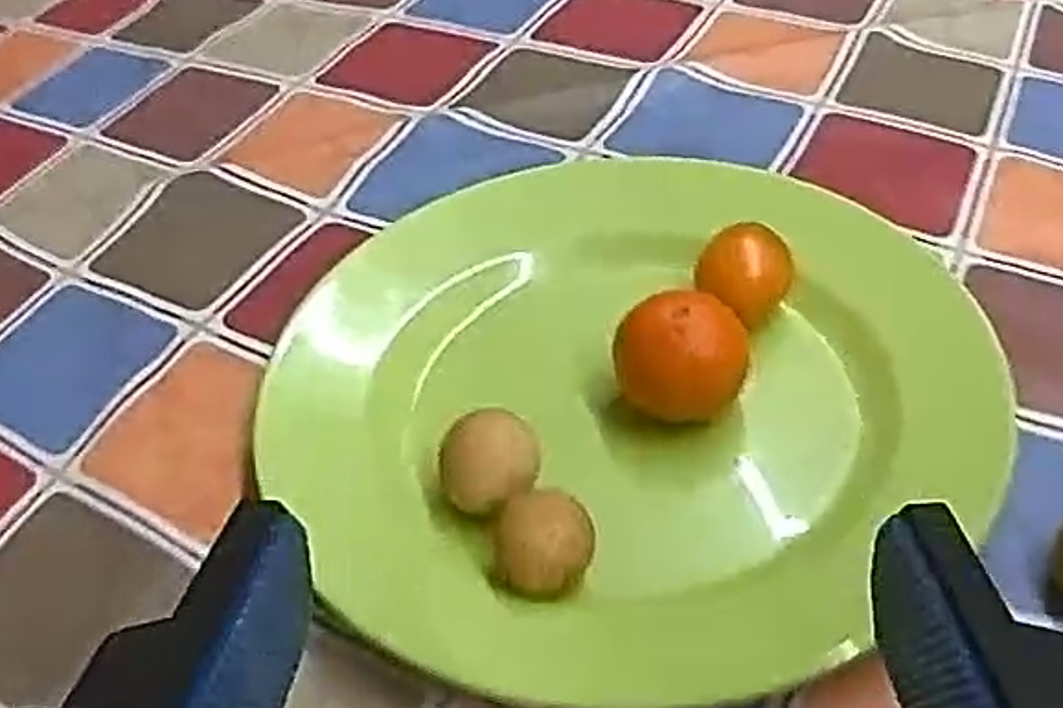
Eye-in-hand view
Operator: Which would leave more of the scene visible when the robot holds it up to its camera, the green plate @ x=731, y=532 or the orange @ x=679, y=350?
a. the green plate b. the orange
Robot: b.
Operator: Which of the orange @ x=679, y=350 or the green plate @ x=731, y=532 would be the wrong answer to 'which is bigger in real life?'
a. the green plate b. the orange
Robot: b.
